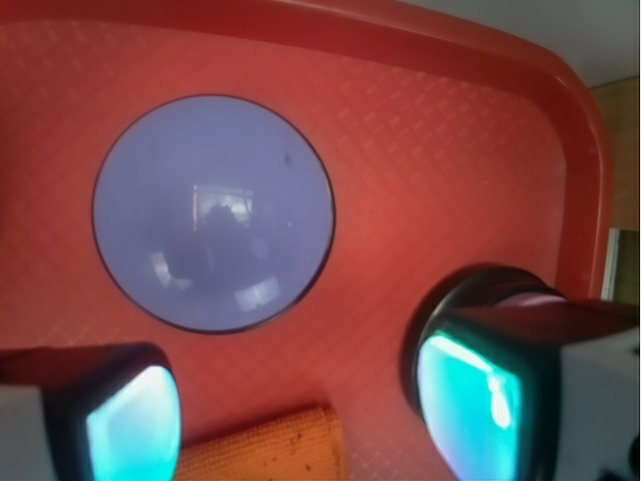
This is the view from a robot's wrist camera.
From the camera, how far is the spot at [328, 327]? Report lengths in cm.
14.7 cm.
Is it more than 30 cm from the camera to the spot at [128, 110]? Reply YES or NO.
NO.
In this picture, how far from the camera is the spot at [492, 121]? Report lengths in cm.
15.7 cm.
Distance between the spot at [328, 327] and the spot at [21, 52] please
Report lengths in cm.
16.5 cm.
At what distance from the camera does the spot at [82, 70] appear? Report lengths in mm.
117 mm.
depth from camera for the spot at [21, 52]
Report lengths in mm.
111 mm.
